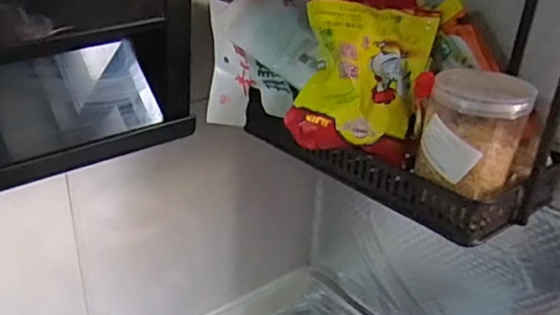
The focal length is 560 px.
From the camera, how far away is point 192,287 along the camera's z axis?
87.9 cm

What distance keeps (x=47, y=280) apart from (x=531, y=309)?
59.9 centimetres

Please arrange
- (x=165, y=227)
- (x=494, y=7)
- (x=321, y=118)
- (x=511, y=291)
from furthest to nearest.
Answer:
(x=165, y=227) > (x=511, y=291) > (x=494, y=7) > (x=321, y=118)

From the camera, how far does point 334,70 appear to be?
632 mm

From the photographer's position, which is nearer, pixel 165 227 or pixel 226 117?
pixel 226 117

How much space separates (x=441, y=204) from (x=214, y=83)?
269mm

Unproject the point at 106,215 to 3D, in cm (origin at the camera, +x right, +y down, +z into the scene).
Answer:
(-22.9, 7.6, 70.7)

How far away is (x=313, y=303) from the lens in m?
1.006

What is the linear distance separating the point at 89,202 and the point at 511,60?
50.8 centimetres

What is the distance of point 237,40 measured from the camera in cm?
66.8

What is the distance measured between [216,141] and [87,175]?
202 millimetres

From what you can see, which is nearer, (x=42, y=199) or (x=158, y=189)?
(x=42, y=199)

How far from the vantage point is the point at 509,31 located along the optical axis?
65.1 centimetres

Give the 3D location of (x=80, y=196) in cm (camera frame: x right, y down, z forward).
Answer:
(-24.2, 4.7, 65.0)

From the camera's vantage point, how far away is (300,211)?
999 mm

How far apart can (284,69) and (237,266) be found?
0.386 metres

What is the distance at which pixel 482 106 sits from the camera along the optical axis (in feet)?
1.762

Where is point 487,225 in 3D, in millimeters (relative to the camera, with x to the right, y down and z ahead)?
(193, 66, 563)

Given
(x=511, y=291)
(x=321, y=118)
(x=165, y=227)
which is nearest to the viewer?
(x=321, y=118)

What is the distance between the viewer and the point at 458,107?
21.45 inches

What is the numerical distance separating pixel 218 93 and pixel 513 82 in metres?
0.293

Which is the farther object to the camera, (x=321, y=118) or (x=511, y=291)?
(x=511, y=291)

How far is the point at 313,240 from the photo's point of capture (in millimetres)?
1006
